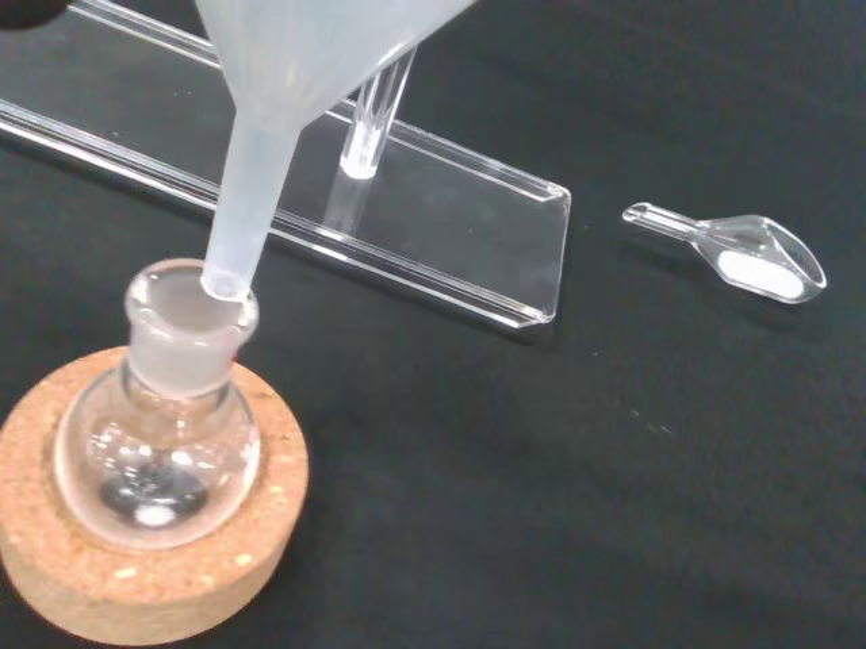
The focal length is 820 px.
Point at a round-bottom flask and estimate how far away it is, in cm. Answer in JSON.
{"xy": [160, 446], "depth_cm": 19.5}
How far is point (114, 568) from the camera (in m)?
0.194
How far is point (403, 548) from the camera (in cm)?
25.6
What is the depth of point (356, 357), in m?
0.299
